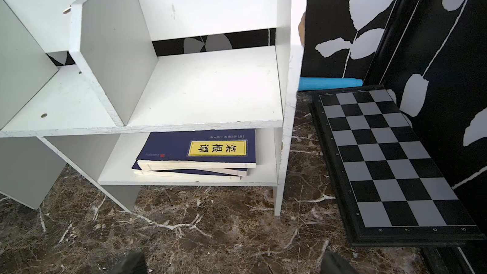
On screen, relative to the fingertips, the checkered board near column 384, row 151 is higher.
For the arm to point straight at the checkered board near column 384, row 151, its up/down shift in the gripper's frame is 4.3 inches down.
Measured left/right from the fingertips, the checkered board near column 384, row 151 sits 12.1 inches right.
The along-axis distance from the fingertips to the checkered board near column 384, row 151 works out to 11.9 inches.
